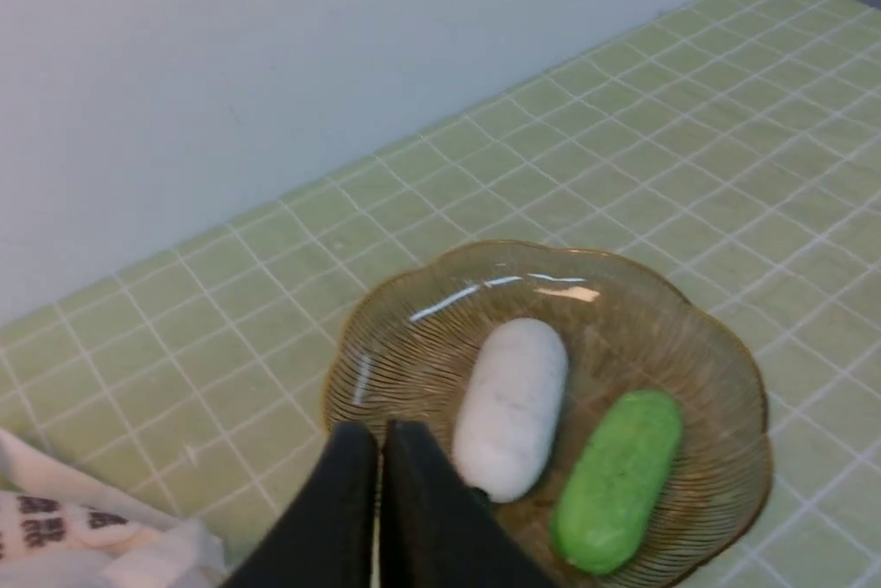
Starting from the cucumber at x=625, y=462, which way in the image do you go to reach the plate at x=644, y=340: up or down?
up
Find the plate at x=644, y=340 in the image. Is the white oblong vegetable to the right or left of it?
left
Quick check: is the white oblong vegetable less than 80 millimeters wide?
Yep.
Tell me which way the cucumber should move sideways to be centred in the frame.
left
